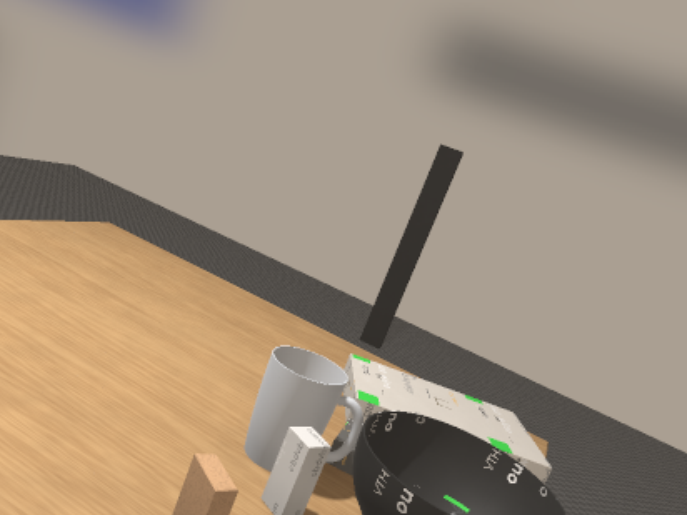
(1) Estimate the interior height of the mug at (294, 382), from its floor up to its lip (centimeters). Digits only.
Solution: 10.1
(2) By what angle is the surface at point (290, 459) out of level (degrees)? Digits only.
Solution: 90
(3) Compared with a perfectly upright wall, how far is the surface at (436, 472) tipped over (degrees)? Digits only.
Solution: 29
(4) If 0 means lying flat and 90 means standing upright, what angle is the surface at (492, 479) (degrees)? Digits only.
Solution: 77
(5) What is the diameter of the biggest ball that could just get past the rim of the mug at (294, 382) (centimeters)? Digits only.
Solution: 7.5
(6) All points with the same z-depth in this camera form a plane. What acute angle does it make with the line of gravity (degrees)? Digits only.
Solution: 9
